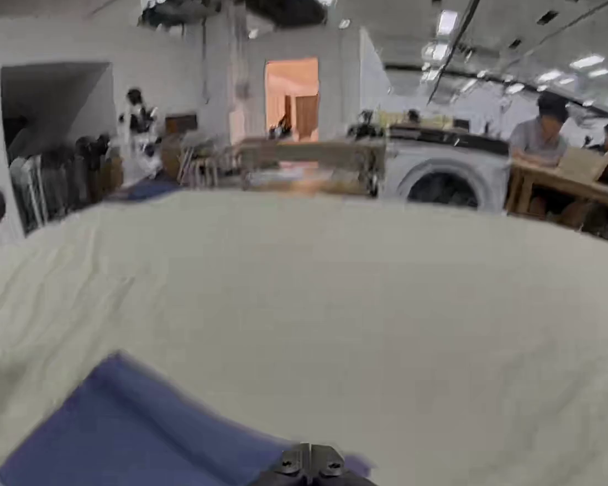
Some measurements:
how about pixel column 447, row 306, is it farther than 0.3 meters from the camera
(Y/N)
Y
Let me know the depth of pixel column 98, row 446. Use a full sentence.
Relative to the camera, pixel column 98, row 446 sits at a depth of 0.176 meters.
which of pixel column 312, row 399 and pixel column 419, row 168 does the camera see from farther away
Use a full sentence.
Seen from the camera, of pixel column 312, row 399 and pixel column 419, row 168 the further one is pixel column 419, row 168.
